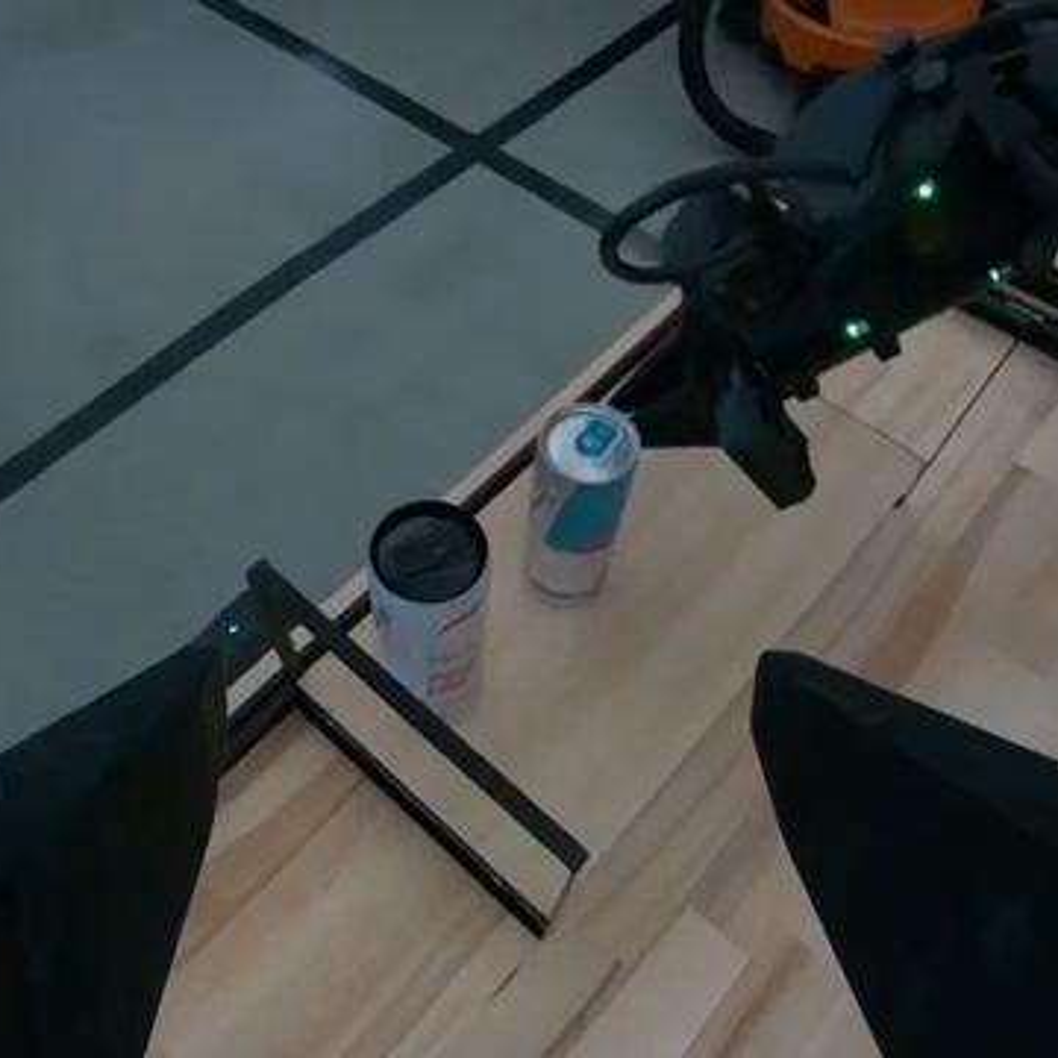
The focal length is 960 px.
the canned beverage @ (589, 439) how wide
1.9 in
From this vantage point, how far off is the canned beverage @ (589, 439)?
19.3 in
